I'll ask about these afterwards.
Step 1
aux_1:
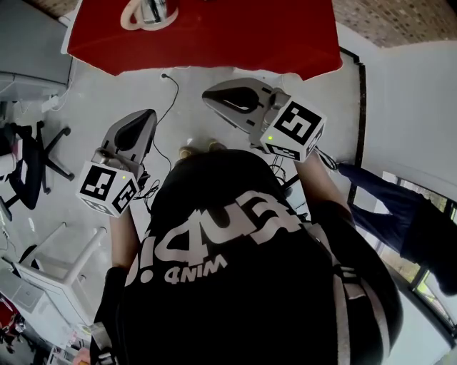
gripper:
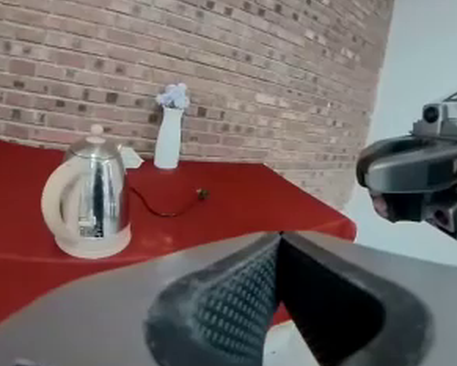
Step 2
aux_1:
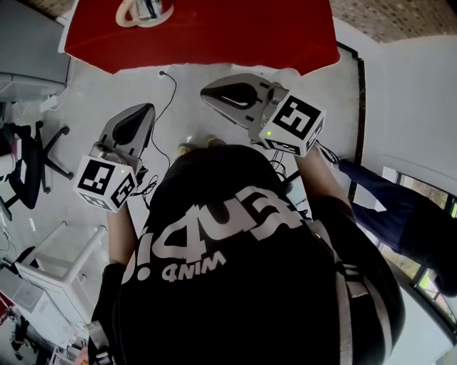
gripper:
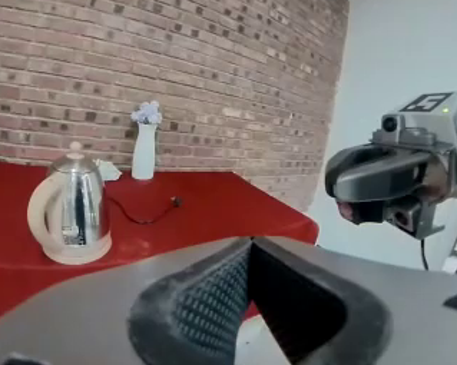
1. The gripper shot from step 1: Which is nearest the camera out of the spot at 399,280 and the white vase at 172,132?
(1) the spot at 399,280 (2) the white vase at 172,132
(1) the spot at 399,280
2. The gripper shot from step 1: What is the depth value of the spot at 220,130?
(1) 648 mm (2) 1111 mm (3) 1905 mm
(2) 1111 mm
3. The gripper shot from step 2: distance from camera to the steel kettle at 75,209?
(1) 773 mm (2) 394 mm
(2) 394 mm
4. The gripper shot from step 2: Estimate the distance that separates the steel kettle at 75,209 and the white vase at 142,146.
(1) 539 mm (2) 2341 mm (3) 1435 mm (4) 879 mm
(1) 539 mm
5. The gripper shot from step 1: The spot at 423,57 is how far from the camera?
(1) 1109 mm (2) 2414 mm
(1) 1109 mm
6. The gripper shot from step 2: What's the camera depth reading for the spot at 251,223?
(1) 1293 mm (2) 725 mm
(2) 725 mm
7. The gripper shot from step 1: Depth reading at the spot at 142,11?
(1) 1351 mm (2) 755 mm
(2) 755 mm
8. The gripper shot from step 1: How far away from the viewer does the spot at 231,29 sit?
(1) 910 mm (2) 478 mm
(1) 910 mm
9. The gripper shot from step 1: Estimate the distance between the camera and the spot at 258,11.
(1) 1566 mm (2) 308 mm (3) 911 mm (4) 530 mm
(3) 911 mm
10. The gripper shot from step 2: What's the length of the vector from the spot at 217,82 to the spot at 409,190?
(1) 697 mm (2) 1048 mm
(2) 1048 mm
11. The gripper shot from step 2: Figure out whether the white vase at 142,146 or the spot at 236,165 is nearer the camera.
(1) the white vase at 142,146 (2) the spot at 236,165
(1) the white vase at 142,146
